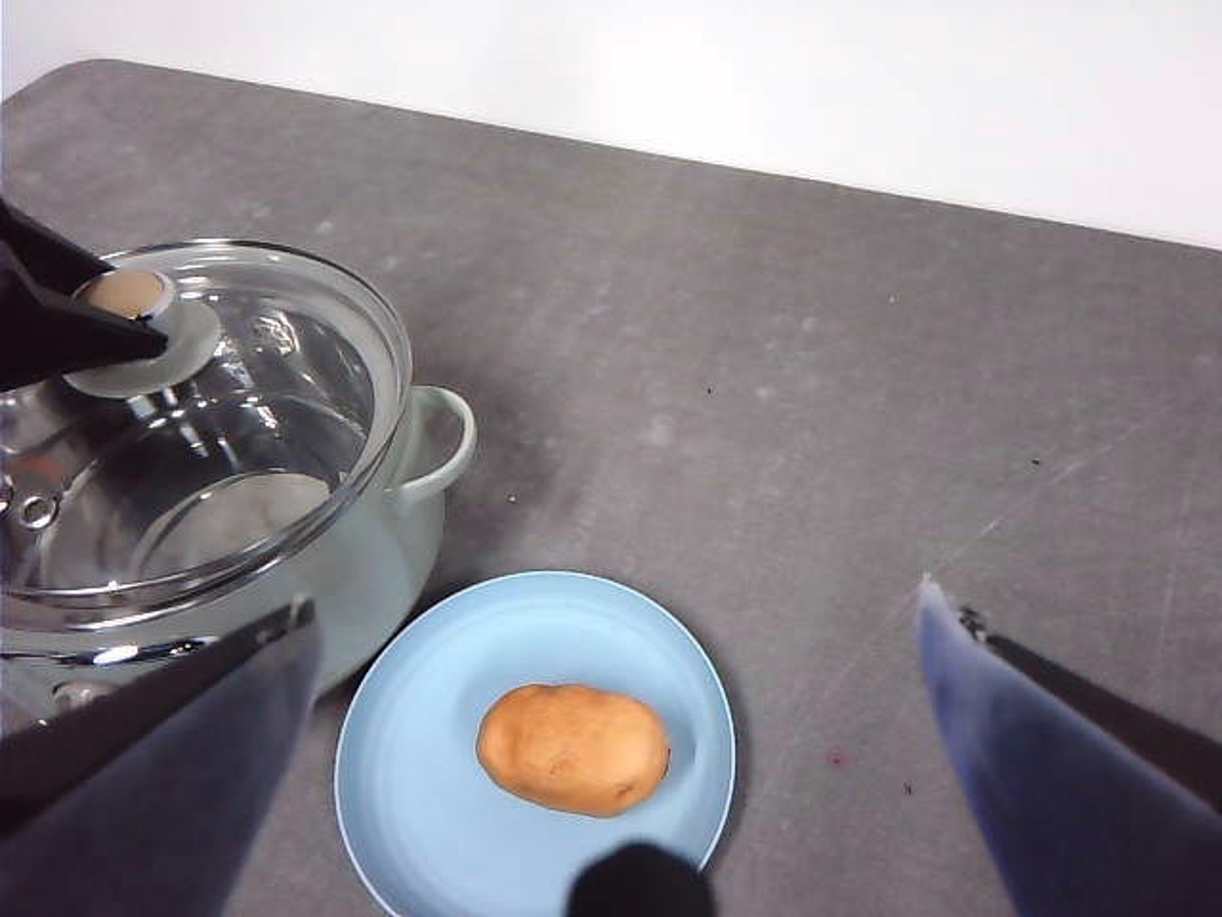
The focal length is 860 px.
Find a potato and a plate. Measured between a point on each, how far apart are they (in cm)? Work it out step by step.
Potato: pixel (571, 747), depth ≈ 40.4 cm
Plate: pixel (440, 728), depth ≈ 46.2 cm
Difference in the image plane ≈ 7.5 cm
Depth difference = 46.2 - 40.4 = 5.8 cm
Total distance = √(difference in the image plane² + depth difference²) = √(7.5² + 5.8²) = 9.5 cm
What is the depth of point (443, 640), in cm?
48.4
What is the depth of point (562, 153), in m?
0.82
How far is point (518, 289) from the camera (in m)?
0.70
